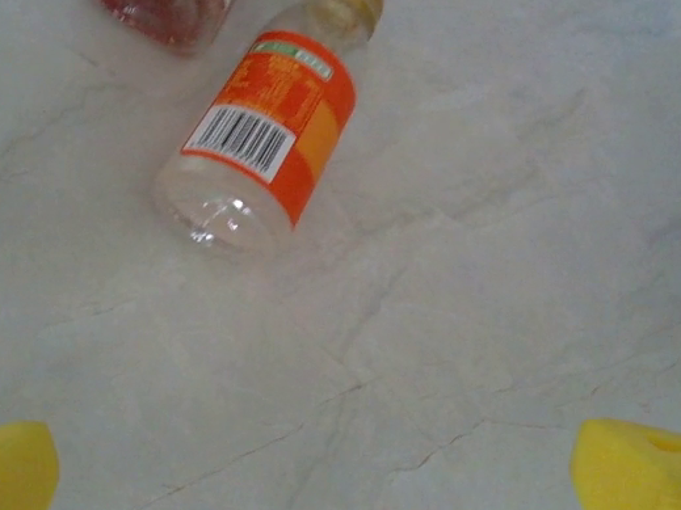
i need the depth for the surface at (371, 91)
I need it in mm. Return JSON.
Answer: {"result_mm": 302}
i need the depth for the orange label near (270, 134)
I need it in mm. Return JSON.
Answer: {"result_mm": 194}
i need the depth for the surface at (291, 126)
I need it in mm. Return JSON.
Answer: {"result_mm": 200}
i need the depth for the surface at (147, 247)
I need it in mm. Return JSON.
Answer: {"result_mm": 223}
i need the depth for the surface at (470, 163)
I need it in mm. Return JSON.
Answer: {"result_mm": 328}
